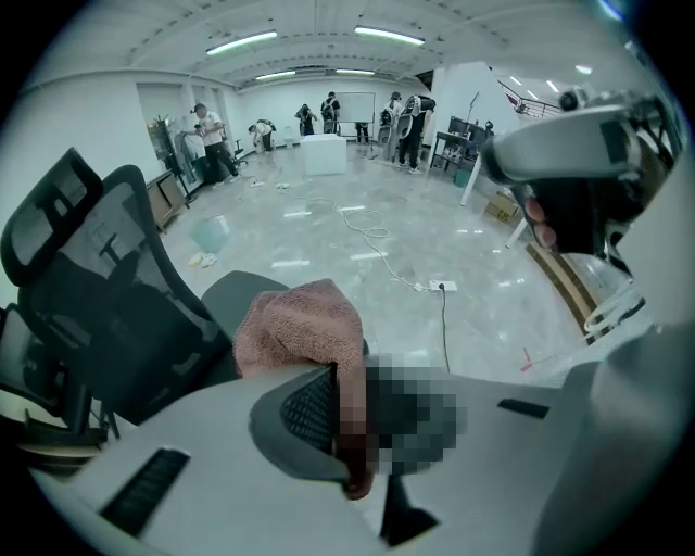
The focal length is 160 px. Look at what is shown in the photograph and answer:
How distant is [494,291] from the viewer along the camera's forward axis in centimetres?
103.2

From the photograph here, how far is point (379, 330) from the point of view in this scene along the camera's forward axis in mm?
882

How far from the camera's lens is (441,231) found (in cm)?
150.4

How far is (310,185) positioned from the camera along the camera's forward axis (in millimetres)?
2249

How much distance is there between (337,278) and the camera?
1122mm

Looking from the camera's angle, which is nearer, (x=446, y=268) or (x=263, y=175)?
(x=446, y=268)

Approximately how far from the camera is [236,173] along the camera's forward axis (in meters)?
2.79

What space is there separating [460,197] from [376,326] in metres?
2.60

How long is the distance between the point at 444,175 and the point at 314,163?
8.784 ft

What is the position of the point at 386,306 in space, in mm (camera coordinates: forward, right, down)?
(978, 231, 183)

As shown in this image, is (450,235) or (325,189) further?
(325,189)

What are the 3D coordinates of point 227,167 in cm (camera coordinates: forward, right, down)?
(262.4, -254.6, -230.9)

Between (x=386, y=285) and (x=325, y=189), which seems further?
(x=325, y=189)

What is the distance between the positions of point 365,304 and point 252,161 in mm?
5468

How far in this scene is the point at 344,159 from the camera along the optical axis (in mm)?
2440

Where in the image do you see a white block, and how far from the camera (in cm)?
[324, 155], 234.3 cm

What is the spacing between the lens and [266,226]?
5.088 ft

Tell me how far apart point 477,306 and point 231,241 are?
7.103 feet
